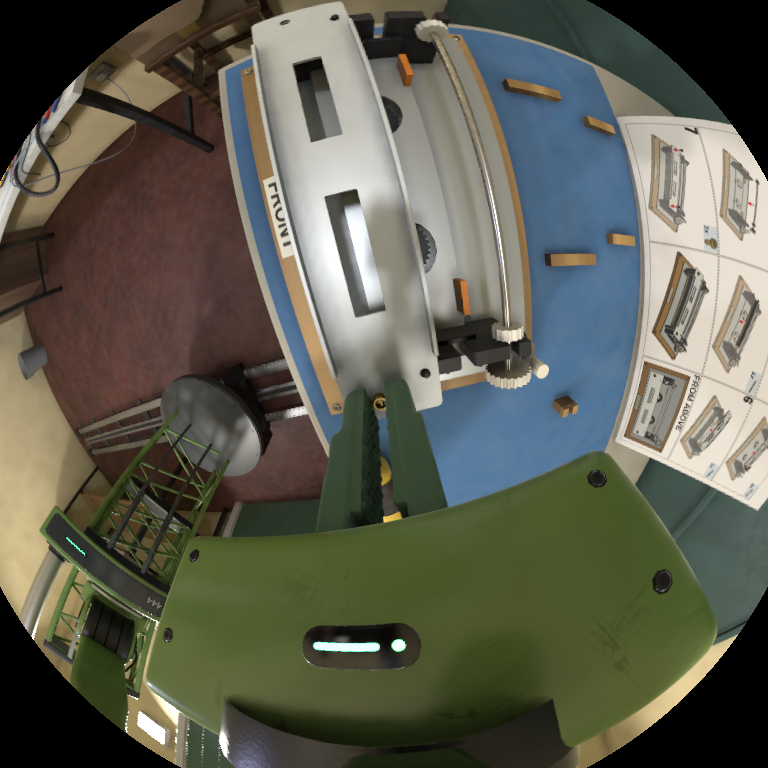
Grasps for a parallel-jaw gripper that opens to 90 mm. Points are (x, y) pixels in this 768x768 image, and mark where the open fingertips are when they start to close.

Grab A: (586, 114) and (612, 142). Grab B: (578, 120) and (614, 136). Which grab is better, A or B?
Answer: B

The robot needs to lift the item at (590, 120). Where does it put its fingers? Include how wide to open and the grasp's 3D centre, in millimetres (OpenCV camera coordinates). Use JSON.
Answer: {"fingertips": [[592, 113], [601, 141]], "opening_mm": 32, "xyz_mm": [200, -241, 95]}

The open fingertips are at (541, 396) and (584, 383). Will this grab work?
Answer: No

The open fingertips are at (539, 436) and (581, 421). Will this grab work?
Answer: No

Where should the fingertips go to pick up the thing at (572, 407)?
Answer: [[539, 410], [582, 396]]

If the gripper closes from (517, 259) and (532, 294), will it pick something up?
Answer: No

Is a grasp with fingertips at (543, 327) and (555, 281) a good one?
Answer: No

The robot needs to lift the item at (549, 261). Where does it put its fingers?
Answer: [[568, 240], [570, 277]]

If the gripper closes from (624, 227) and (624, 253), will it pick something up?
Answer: Yes

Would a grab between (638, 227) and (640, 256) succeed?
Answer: No

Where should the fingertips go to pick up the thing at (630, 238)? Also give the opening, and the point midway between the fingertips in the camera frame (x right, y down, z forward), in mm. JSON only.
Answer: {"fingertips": [[617, 223], [619, 255]], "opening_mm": 32, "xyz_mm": [226, -139, 151]}

